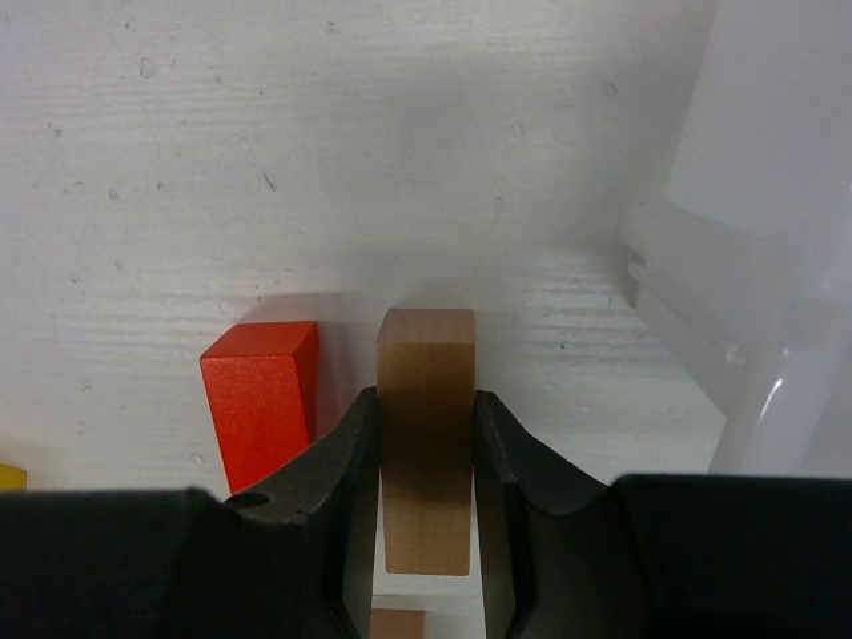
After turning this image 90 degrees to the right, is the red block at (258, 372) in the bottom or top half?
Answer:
top
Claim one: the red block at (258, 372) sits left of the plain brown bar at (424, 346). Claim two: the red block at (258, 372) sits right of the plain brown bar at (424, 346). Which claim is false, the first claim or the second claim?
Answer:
the second claim
